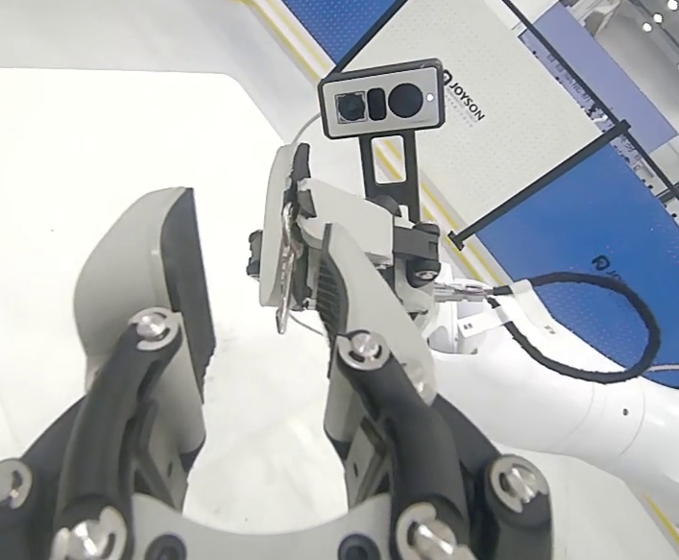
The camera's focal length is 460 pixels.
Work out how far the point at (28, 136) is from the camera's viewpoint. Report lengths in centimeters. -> about 36.7 centimeters
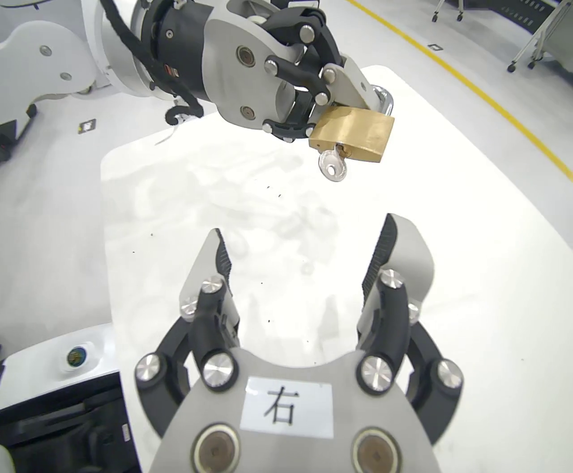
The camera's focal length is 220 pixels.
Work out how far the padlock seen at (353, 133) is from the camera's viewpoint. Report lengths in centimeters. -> about 12.7 centimeters
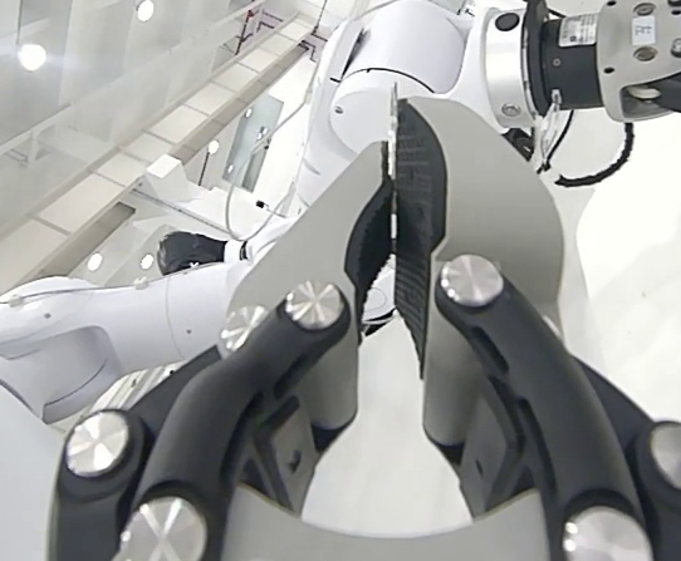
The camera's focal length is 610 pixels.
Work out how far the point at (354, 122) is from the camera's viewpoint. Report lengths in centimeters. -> about 38.5 centimeters
